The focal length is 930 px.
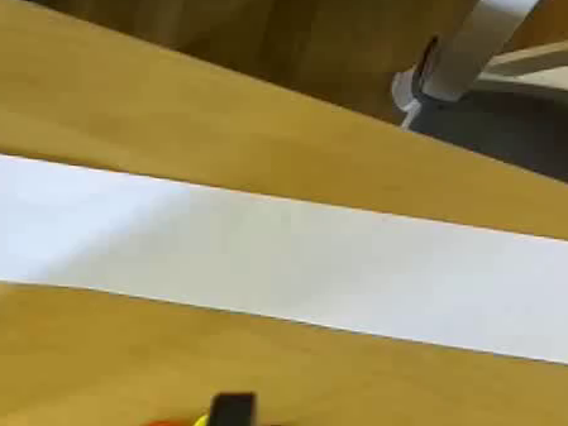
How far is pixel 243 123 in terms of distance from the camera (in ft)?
1.813

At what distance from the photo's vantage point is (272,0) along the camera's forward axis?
52.17 inches

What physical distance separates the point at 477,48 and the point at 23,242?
13.35 inches

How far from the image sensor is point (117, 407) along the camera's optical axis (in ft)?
1.875

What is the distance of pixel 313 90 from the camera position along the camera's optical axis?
1330 mm

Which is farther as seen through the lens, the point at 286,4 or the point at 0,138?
the point at 286,4

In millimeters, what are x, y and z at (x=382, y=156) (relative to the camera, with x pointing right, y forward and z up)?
(58, 550, 33)

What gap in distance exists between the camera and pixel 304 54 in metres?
1.329

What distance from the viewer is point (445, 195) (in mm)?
551

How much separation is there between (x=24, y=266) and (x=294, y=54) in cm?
82.2

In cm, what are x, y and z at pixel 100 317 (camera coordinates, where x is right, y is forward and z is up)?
(-11.1, 56.6, -6.4)

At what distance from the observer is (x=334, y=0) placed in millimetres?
1321

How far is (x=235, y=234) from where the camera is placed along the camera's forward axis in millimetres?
558

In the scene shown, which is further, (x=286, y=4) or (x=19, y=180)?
(x=286, y=4)

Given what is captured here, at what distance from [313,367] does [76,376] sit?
0.145 meters

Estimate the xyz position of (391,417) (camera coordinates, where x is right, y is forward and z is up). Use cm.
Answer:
(6.7, 56.5, -12.8)

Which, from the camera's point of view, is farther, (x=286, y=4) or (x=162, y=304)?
(x=286, y=4)

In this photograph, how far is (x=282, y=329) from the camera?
562 millimetres

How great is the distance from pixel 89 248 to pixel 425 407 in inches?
8.92

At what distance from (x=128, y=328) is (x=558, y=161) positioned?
423 mm

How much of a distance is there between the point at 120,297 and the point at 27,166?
9.4 cm
